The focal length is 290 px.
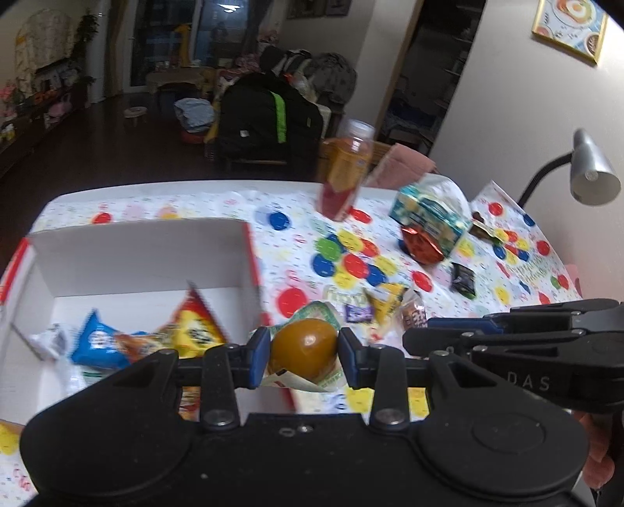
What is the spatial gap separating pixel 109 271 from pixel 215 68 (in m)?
4.204

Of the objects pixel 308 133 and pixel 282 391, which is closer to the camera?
pixel 282 391

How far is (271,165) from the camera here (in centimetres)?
202.5

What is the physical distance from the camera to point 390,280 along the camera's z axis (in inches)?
17.88

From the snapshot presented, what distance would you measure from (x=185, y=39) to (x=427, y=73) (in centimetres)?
343.6

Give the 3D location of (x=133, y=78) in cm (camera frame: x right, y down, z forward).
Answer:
(-267.7, -291.6, 322.5)

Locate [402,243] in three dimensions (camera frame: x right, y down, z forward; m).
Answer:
(0.184, -0.043, 0.536)

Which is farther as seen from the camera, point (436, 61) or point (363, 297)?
point (436, 61)

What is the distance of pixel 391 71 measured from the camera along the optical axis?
68.74 inches

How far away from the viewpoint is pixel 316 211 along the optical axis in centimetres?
54.0

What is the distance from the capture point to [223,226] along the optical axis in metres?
0.304

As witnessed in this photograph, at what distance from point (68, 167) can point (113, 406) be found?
265.6cm

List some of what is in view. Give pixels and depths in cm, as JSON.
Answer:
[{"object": "red-and-white box", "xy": [136, 249], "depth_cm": 28.8}, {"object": "amber jelly cup", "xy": [303, 346], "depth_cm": 14.4}]

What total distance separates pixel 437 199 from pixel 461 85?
86.3cm

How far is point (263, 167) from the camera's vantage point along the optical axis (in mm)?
2009

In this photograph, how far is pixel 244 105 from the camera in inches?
62.12

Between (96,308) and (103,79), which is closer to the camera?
(96,308)

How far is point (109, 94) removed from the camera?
3.065 m
